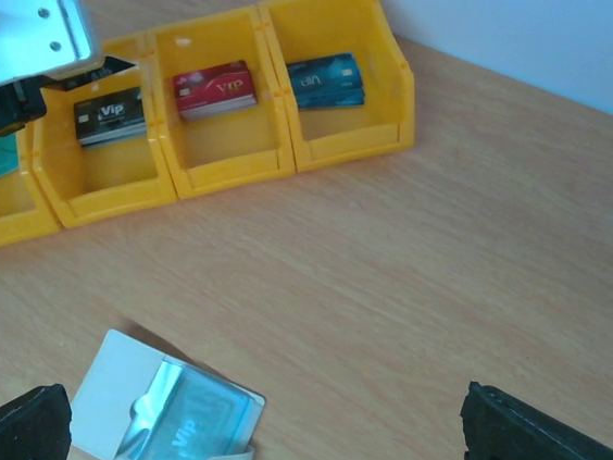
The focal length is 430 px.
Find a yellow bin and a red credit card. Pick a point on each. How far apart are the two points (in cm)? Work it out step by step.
Yellow bin: at (304, 29), depth ≈ 46.7 cm
Red credit card: at (227, 82), depth ≈ 48.3 cm
Offset across the image ≈ 10.0 cm
Depth offset = 48.3 − 46.7 = 1.6 cm
Total distance = √(offset across the image² + depth offset²) = √(10.0² + 1.6²) = 10.1 cm
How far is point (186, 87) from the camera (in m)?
0.485
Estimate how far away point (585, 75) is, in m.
0.429
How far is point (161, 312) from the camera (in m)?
0.416
